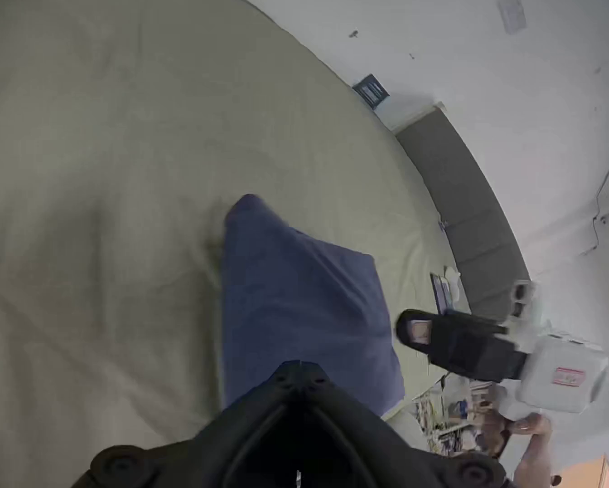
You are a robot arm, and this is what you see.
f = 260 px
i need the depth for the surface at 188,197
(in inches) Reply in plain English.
I'd say 7.6 in.

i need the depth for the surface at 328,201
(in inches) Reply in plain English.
I'd say 14.4 in.

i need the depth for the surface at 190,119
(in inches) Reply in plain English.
I'd say 8.8 in.

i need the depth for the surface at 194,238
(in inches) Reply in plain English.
I'd say 7.2 in.

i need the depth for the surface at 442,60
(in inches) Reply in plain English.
I'd say 36.7 in.

